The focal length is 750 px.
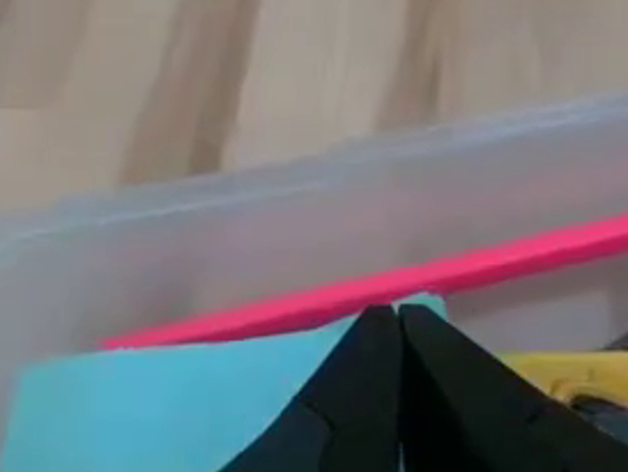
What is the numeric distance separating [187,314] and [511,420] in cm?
9.1

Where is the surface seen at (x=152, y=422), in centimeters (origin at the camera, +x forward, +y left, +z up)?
(11.5, 2.4, -2.8)

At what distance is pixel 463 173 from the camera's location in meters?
0.158

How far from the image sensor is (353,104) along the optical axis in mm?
170

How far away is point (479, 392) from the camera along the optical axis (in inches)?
3.02

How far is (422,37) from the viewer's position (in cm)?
17.8

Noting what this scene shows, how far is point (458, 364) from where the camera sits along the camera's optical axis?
3.32 inches

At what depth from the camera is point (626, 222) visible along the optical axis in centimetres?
13.6

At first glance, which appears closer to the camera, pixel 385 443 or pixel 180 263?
pixel 385 443

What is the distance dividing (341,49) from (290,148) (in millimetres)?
31

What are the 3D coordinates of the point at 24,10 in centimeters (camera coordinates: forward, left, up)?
(19.7, 7.7, 6.0)

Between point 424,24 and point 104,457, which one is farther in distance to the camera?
point 424,24

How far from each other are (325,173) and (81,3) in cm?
8.8

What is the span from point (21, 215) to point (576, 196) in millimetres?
119

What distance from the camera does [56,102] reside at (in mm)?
180

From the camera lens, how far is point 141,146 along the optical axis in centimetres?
17.1

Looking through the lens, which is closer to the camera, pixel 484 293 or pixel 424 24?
pixel 484 293
